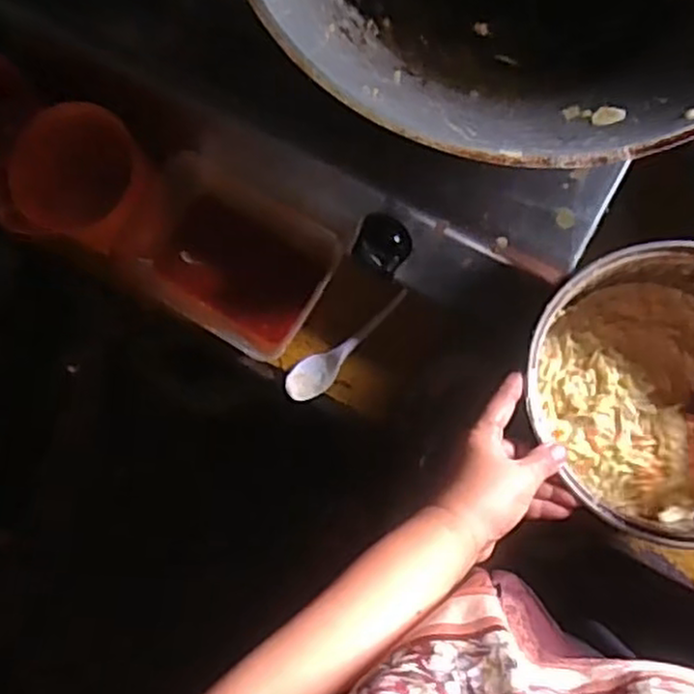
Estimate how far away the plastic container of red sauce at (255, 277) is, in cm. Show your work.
Edges: (172, 225), (311, 310)
Actual size across the line of sight ≈ 14.1 cm
Size in pixels = √((311 - 172)² + (310 - 225)²) = 163 px
Focal length ≈ 720 px
Distance = focal length · actual size / size in pixels = 720 · 14.1 / 163 = 62.3 cm
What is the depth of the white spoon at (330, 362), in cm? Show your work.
Edges: (283, 382), (406, 295)
Actual size across the line of sight ≈ 13.1 cm
Size in pixels = √((406 - 283)² + (382 - 295)²) = 151 px
Distance = focal length · actual size / size in pixels = 720 · 13.1 / 151 = 62.5 cm
